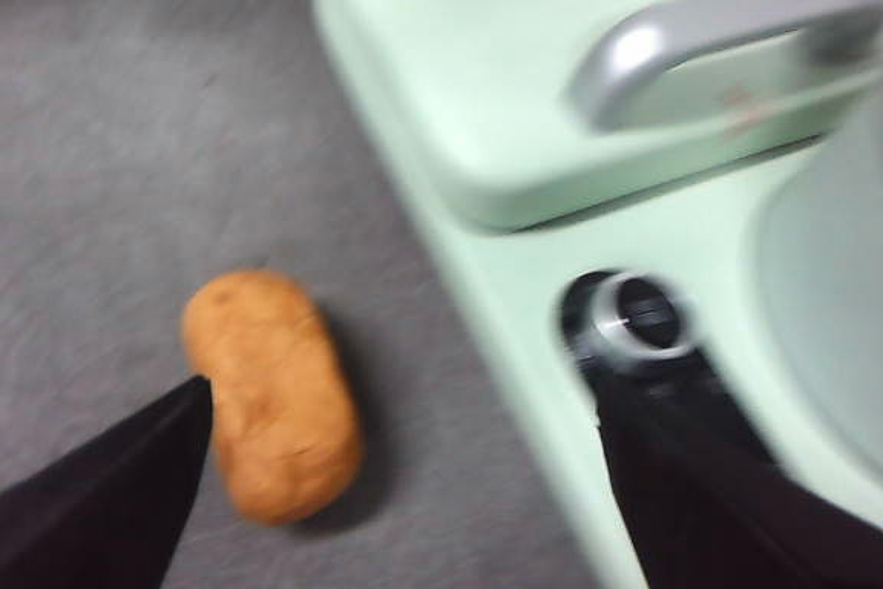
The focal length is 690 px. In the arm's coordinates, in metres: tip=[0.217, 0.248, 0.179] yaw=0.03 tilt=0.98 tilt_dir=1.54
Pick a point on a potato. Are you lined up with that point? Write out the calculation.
Potato: at (285, 425)
Going straight down, the gripper lands at: (364, 560)
Gap right in the picture ≈ -0.029 m
Gap up in the picture ≈ 0.033 m
Picture right, in the arm's axes = (cos(yaw), sin(yaw)) = (cos(0.03), sin(0.03)) = (1.000, 0.030)
Picture up, in the arm's axes = (-sin(yaw), cos(yaw)) = (-0.030, 1.000)
Move = gap right · picture right + gap up · picture up = -0.029 · (1.000, 0.030) + 0.033 · (-0.030, 1.000) = (-0.030, 0.032) m
Target = tip + move = (0.217, 0.248) + (-0.030, 0.032) = (0.187, 0.280) m
Distance to move = √((-0.030)² + 0.032²) = 0.044 m
Lined up (within 0.02 m)? 0.044 ≥ 0.02, so no
